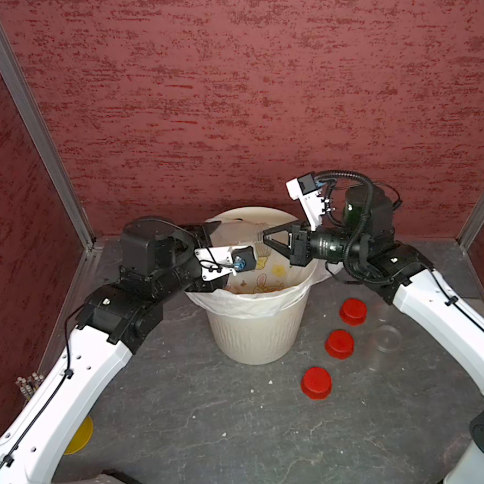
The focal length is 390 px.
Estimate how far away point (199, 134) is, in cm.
98.5
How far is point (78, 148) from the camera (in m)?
1.03
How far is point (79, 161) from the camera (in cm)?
105.9
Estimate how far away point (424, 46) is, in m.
0.83
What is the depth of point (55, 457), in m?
0.42
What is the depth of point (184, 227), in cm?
62.8
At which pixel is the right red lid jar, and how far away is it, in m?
(371, 344), 1.007 m
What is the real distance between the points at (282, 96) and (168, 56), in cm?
26.3
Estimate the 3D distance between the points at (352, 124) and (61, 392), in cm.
85.3
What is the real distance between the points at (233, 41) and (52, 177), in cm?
60.0
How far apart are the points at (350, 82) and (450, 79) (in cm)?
22.5
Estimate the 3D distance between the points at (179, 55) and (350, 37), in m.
0.36
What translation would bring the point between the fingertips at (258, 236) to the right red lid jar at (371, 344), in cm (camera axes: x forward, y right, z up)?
30.2, 28.9, -24.6
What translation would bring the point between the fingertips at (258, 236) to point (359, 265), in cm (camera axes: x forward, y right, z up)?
-11.6, 15.2, -5.5
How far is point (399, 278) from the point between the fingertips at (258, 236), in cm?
26.2
